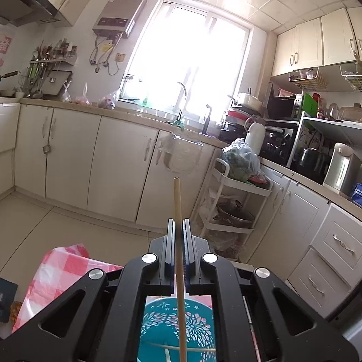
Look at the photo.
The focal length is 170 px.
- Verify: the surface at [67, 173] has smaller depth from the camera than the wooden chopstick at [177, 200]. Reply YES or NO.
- NO
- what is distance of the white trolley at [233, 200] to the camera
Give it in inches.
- 44.6 in
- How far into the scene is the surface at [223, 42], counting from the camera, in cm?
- 135.8 cm
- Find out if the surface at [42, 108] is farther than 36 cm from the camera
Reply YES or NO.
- YES
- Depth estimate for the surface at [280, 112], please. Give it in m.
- 1.268 m
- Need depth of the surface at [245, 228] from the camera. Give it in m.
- 1.014 m
